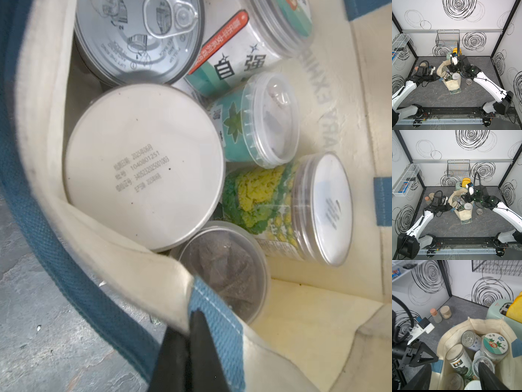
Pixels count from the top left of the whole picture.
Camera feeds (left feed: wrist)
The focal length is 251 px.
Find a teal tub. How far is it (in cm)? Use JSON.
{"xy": [259, 119], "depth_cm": 18.1}
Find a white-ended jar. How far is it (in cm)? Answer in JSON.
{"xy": [143, 166], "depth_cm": 12.8}
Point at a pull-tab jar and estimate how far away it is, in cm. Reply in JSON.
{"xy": [139, 18], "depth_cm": 13.8}
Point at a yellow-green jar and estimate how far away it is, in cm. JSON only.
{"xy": [286, 208], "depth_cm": 19.1}
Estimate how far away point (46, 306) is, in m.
0.224
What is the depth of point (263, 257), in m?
0.196
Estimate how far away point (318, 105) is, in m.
0.230
